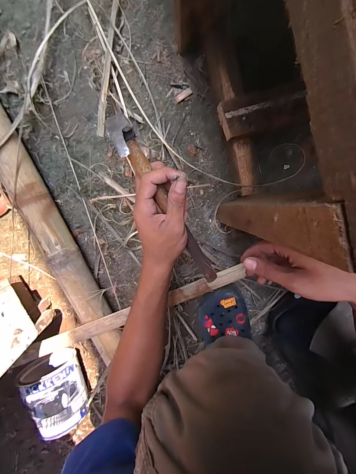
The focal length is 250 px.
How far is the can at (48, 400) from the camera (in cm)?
54.0
